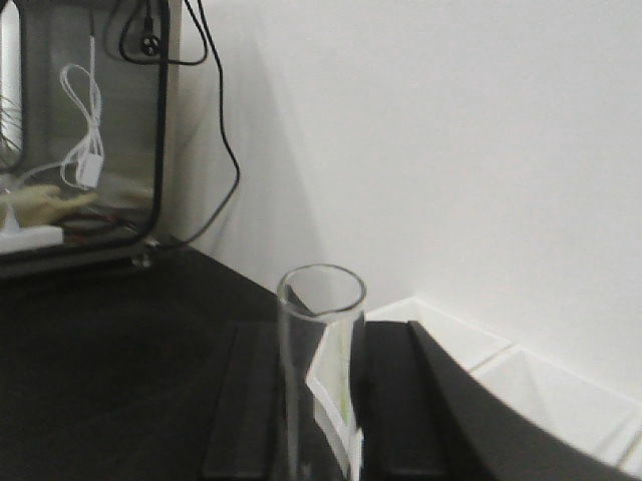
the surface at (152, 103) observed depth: 94.3 centimeters
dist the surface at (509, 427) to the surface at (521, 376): 61.8 centimeters
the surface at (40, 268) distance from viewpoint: 85.8 centimeters
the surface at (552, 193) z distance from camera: 60.8 centimeters
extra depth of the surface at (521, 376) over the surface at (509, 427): 55.5 centimeters
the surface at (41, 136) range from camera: 86.2 centimeters
